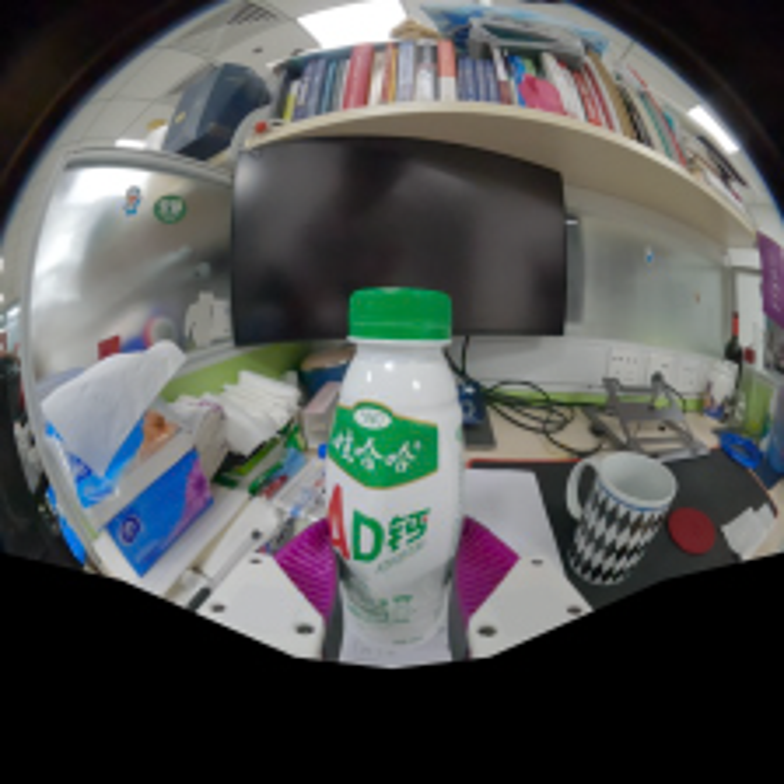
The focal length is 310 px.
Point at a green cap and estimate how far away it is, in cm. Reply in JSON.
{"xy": [404, 316], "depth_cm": 8.8}
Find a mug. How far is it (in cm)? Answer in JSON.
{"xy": [621, 512], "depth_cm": 15.8}
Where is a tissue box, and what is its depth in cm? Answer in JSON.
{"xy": [148, 502], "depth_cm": 17.6}
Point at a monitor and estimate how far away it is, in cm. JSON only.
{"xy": [404, 236], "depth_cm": 40.8}
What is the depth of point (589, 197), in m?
0.432
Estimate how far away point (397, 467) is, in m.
0.088
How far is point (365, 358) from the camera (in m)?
0.095
